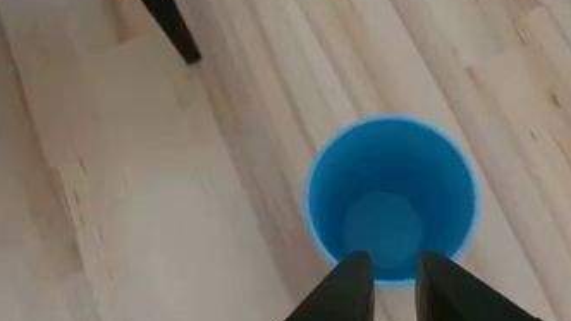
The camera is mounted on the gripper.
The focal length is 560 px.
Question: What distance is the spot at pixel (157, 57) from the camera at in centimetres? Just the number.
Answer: 39.6

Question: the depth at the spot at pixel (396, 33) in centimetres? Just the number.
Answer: 38.1

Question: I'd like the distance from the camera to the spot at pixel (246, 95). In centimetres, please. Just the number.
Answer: 38.2

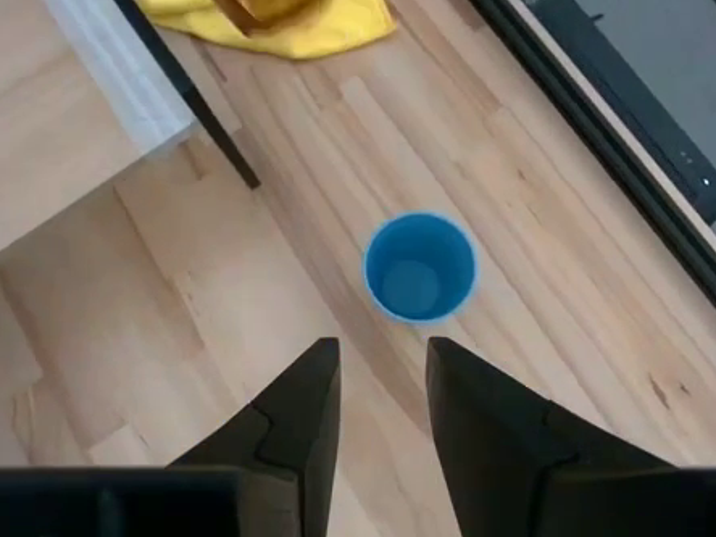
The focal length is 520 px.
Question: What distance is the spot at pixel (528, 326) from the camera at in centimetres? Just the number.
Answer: 45.6

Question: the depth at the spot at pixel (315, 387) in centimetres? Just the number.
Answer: 8.1

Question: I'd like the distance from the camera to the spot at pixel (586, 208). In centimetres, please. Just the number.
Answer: 47.4

